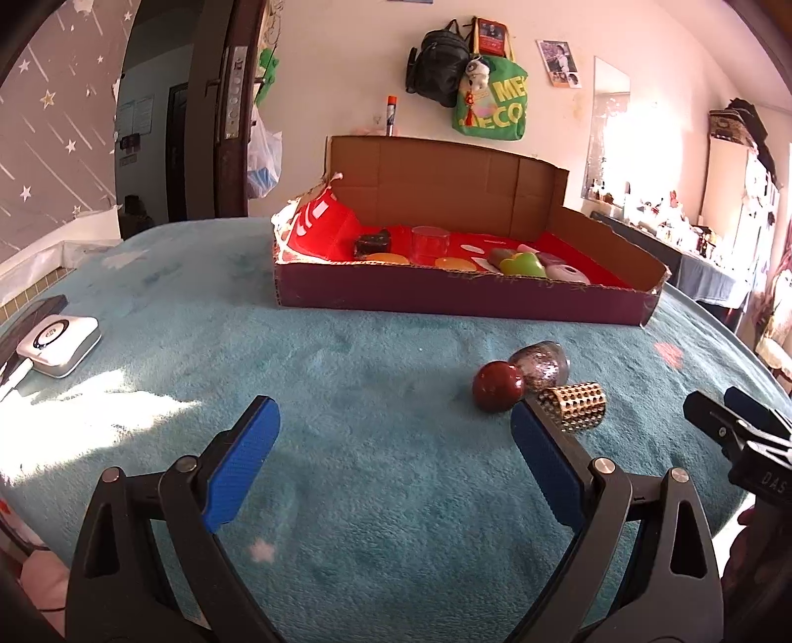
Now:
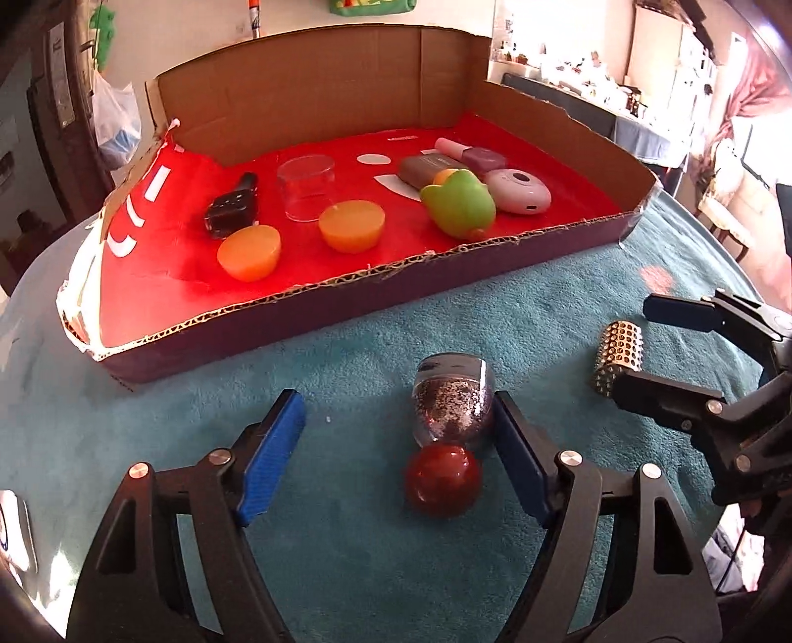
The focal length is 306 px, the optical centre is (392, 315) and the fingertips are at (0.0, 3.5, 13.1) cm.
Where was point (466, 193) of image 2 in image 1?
[527, 264]
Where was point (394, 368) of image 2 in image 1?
[466, 339]
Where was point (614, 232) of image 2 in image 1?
[634, 313]
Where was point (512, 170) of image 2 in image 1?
[565, 265]
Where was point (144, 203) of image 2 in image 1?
[312, 215]
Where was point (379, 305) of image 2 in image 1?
[463, 311]
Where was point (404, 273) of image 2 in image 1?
[482, 279]
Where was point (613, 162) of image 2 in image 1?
[638, 263]
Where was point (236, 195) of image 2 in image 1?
[379, 236]
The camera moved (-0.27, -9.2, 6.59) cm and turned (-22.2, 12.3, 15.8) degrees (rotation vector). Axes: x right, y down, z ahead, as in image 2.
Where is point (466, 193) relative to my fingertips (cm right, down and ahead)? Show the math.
Match in image 1: (527, 264)
Lens distortion: small
Without the rotation = (527, 264) rotated by (22.2, -12.3, -15.8) degrees = (433, 104)
Parallax in y = 104 - 193 = -89 px
Pixels from centre = 104 - 315 = -211 px
Depth = (focal length * move down - pixels from centre * move ahead) / parallax = (306 * (-9.2) - (-211) * 6.59) / (-89) = (-2815.2 - (-1390.49)) / (-89) = -1424.71 / (-89) = 16.0 cm
Right of the camera: about 4.2 cm
Down from the camera: about -7.0 cm
Offset = (right, down, depth) - fingertips = (4.2, -7.0, 16.0) - (0.0, 3.5, 13.1) = (4.2, -10.5, 2.9) cm
Would closing now pinch that exact spot? no
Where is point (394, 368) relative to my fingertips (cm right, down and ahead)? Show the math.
Match in image 1: (466, 339)
Lens distortion: small
Without the rotation = (466, 339) rotated by (22.2, -12.3, -15.8) degrees = (388, 206)
Parallax in y = 206 - 368 = -162 px
Pixels from centre = 206 - 315 = -109 px
Depth = (focal length * move down - pixels from centre * move ahead) / parallax = (306 * (-9.2) - (-109) * 6.59) / (-162) = (-2815.2 - (-718.31)) / (-162) = -2096.89 / (-162) = 12.9 cm
Right of the camera = (x - centre x) * depth / focal length = (394 - 392) * 12.9 / 306 = 0.1 cm
Down from the camera = (y - centre y) * depth / focal length = (368 - 315) * 12.9 / 306 = 2.2 cm
Offset = (right, down, depth) - fingertips = (0.1, 2.2, 12.9) - (0.0, 3.5, 13.1) = (0.1, -1.3, -0.2) cm
Would closing now pinch that exact spot? maybe
